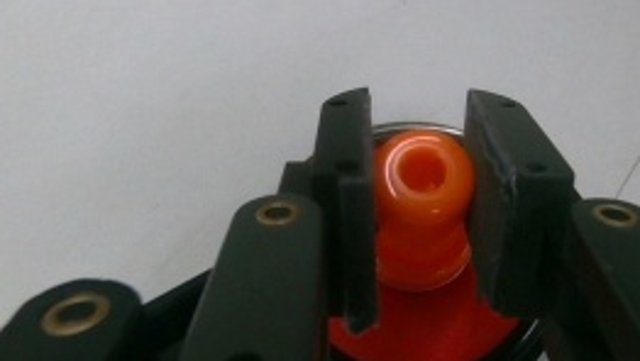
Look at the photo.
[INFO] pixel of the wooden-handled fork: Wooden-handled fork not found.
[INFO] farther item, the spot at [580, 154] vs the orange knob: The spot at [580, 154].
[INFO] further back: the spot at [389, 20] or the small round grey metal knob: Not in this picture.
